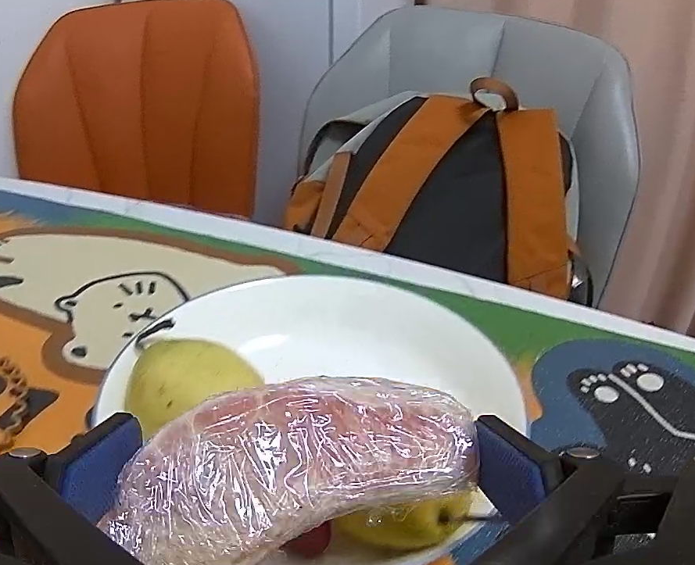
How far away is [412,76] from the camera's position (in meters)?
0.78

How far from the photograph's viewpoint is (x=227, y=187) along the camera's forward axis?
1.03m

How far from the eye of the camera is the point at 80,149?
100.7 centimetres

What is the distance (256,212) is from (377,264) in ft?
2.47

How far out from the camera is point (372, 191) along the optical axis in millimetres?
672

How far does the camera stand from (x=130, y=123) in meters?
1.02

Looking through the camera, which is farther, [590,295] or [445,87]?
[445,87]

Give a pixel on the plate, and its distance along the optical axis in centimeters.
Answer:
(353, 320), 34.5 centimeters

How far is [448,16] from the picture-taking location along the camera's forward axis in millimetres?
784

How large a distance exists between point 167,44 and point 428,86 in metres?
0.52

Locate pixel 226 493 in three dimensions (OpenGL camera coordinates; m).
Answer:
(-0.024, -0.042, -0.109)

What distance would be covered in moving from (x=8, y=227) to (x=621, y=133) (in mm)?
686

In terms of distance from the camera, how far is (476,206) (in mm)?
640

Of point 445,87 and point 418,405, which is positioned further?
point 445,87

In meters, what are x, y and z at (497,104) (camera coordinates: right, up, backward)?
(0.188, 0.220, -0.684)

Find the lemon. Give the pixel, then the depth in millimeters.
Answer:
(400,520), 197 millimeters

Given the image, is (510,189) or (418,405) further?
(510,189)

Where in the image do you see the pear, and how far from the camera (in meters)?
(189, 375), 0.243 meters

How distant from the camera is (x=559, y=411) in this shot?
0.32 meters

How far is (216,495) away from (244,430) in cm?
1.6
